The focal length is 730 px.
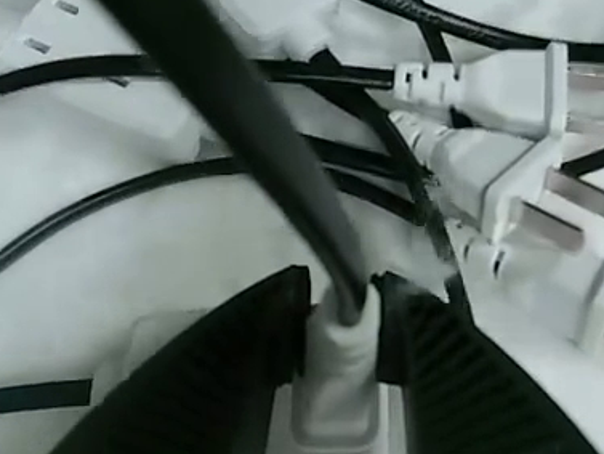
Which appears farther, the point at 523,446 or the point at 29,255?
the point at 29,255

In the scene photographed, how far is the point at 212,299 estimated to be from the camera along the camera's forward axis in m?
0.163

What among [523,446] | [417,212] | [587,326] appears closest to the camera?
[523,446]

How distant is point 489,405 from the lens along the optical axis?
99 mm

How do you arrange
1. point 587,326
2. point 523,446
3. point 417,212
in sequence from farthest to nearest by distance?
point 417,212 → point 587,326 → point 523,446

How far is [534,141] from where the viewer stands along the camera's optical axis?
0.517 ft

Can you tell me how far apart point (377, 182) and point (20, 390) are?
0.290 feet

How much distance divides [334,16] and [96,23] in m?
0.056

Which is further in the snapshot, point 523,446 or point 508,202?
point 508,202

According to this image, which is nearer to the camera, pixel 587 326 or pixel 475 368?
pixel 475 368

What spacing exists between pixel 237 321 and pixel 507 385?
0.146 feet

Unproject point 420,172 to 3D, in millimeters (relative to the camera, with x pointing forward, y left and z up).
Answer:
(157, -26, 12)

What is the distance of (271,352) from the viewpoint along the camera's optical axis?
4.58 inches

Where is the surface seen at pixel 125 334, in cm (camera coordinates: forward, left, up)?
(16.2, 3.8, -2.3)

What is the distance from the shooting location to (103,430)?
95 mm

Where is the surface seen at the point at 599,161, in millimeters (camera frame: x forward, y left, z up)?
(155, -65, 14)

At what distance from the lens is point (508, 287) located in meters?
0.148

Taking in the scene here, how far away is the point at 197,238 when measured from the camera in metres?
0.169

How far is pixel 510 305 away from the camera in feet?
0.500

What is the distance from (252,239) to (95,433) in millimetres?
78

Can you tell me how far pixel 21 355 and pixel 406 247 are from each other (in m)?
0.087

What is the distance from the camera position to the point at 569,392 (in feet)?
0.476

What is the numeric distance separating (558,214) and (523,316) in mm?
25
